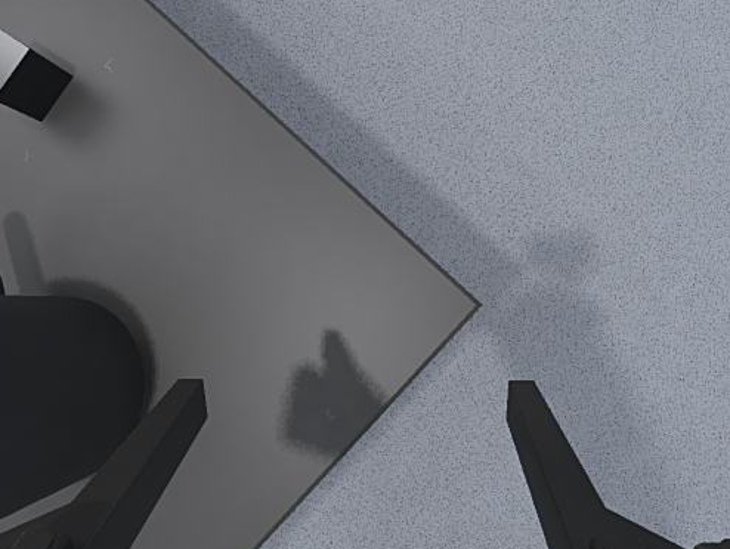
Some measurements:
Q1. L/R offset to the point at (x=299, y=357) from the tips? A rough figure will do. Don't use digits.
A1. left three centimetres

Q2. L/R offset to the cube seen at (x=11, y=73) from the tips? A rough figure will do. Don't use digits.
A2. left fifteen centimetres

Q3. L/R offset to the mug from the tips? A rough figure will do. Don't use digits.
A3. left ten centimetres

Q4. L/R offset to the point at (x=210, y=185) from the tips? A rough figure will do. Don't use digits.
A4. left seven centimetres

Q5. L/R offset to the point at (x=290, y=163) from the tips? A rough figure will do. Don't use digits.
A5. left four centimetres

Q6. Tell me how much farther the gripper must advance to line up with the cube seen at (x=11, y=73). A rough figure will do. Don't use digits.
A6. eleven centimetres

